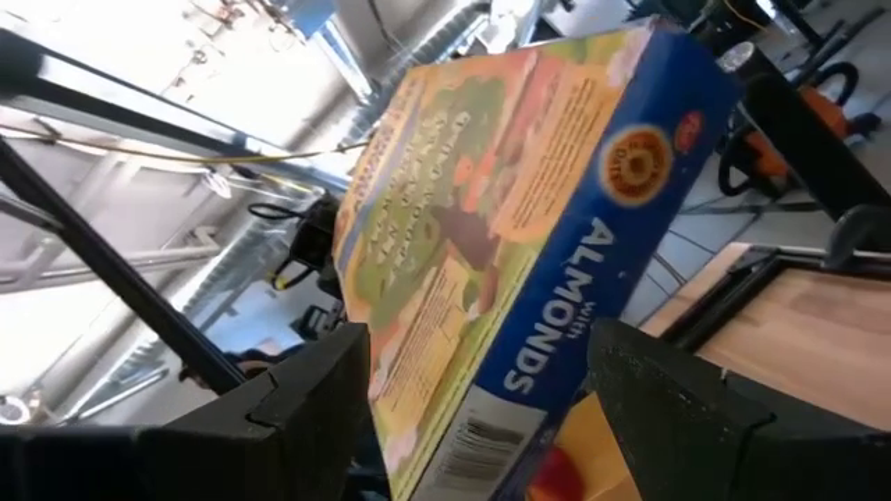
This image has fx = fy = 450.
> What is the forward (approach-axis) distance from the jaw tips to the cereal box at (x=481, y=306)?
2.7 cm
